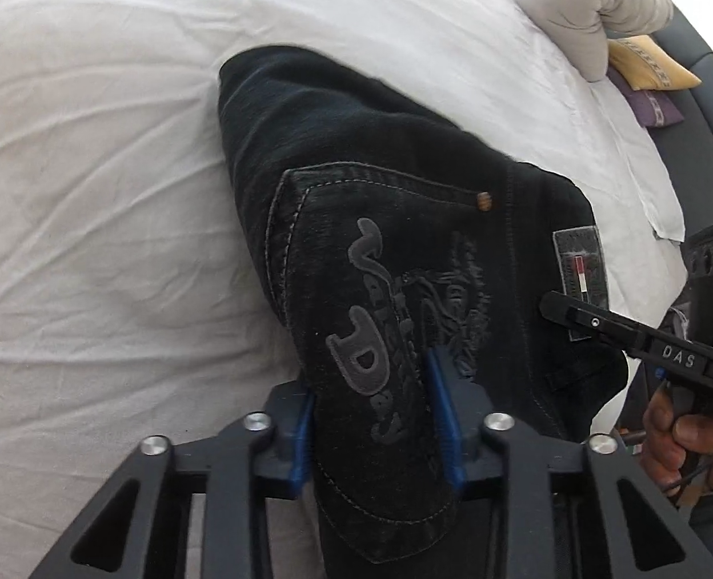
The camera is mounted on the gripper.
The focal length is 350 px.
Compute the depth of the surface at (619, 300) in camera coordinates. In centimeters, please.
36.9cm.

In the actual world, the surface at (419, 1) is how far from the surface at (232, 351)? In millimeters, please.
372mm.

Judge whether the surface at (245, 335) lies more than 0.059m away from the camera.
Yes.

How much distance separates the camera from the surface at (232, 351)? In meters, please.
0.135m.

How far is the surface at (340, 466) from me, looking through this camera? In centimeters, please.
10.0cm.

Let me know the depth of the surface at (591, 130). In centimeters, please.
55.6cm.

